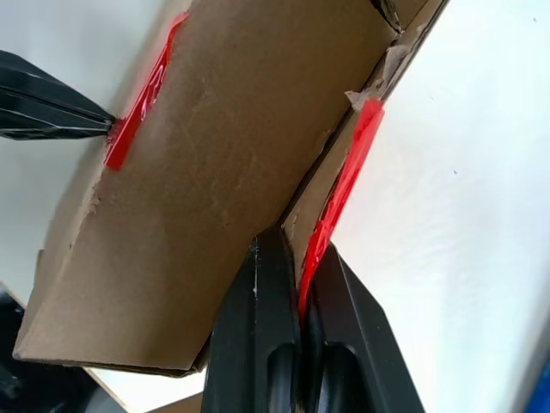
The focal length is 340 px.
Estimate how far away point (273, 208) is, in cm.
10.3
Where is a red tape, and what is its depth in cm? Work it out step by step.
Location: (350, 172)
Endpoints: (298, 302), (376, 99)
Size in pixels = √((376 - 298)² + (302 - 99)²) = 217 px
Real size ≈ 4.1 cm
Depth = focal length · real size / size in pixels = 340 · 4.1 / 217 = 6.4 cm
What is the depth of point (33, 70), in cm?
13.6
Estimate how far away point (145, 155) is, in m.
0.086
